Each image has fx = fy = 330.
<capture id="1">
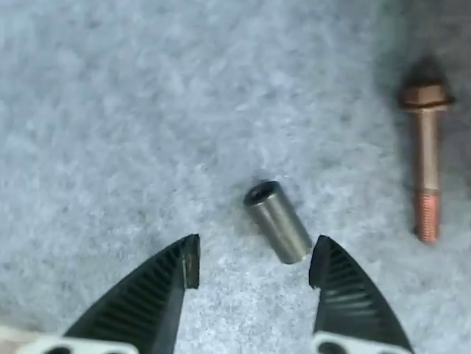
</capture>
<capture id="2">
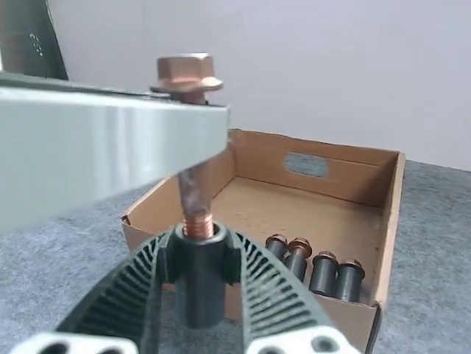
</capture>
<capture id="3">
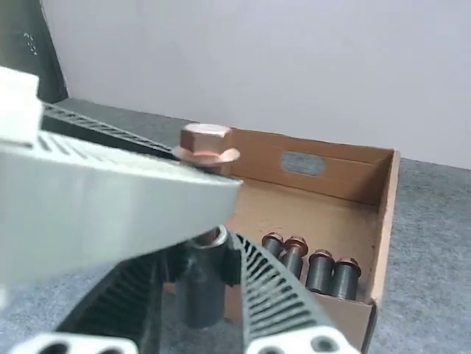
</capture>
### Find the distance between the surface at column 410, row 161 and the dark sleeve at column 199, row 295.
0.388 meters

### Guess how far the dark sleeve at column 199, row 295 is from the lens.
0.114 meters

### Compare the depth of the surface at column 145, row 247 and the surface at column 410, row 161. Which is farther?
the surface at column 410, row 161

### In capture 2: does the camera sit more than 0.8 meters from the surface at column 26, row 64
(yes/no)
no

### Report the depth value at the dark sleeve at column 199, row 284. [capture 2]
0.111 meters

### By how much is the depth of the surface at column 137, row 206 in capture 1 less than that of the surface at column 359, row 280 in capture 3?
0.113 meters

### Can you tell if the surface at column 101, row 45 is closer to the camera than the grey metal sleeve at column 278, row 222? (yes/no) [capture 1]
yes

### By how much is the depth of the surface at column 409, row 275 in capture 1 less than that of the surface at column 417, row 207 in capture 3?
0.164 meters

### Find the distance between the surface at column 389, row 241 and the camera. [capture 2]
0.210 meters

